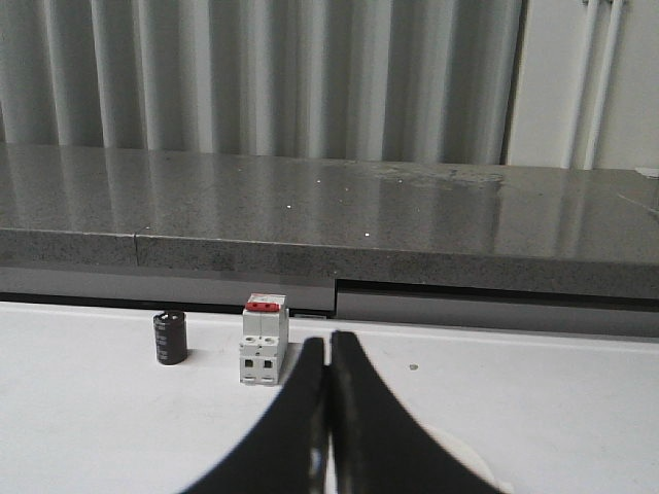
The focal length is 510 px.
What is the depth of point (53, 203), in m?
0.69
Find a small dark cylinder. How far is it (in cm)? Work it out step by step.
Pixel: (168, 323)
Opposite edges: (168, 311), (173, 363)
Size in the image = √((173 − 168)² + (363 − 311)²) = 52 px
True size ≈ 5.1 cm
Distance from the camera = focal length × true size ÷ size in the image = 510 × 5.1 ÷ 52 = 50.0 cm
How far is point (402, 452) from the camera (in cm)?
6.9
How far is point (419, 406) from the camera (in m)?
0.45
